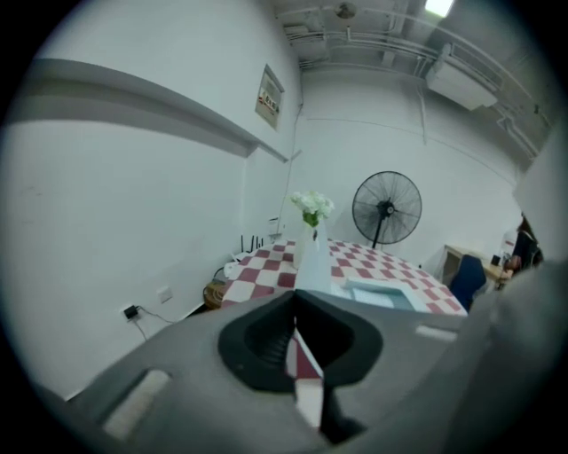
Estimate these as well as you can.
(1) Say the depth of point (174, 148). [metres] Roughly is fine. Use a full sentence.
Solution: The range from the camera to point (174, 148) is 0.54 m.
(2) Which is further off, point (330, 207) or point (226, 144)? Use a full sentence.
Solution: Ranking point (330, 207) and point (226, 144) by depth, the farther comes out as point (226, 144).
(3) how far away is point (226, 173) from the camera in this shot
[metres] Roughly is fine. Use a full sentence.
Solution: Looking through the camera, point (226, 173) is about 0.97 m away.
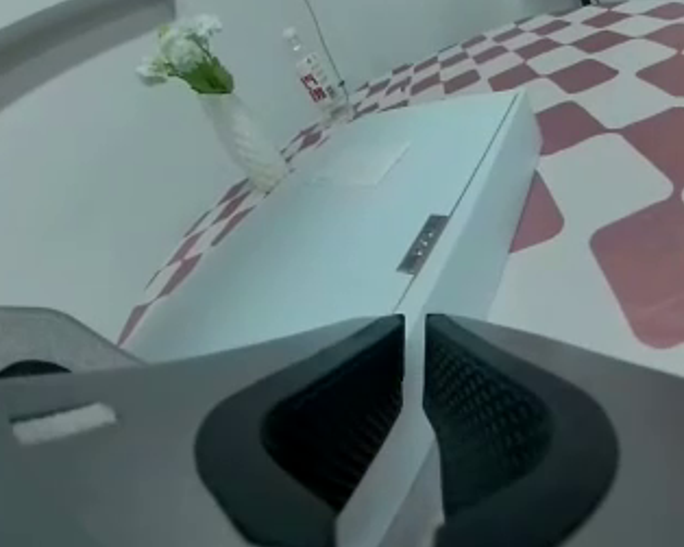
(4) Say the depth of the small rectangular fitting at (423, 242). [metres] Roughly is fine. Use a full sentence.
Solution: The range from the camera to the small rectangular fitting at (423, 242) is 0.15 m.
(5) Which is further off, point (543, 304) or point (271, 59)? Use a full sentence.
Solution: Ranking point (543, 304) and point (271, 59) by depth, the farther comes out as point (271, 59).
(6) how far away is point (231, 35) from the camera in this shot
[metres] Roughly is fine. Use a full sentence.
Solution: Looking through the camera, point (231, 35) is about 1.12 m away.
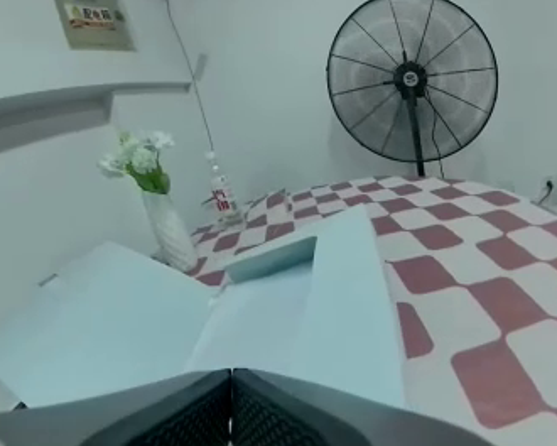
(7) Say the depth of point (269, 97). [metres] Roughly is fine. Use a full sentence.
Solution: The range from the camera to point (269, 97) is 1.55 m.
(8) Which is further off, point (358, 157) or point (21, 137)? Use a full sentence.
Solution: Ranking point (358, 157) and point (21, 137) by depth, the farther comes out as point (358, 157).
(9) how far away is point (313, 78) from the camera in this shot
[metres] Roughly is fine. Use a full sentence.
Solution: Looking through the camera, point (313, 78) is about 1.44 m away.
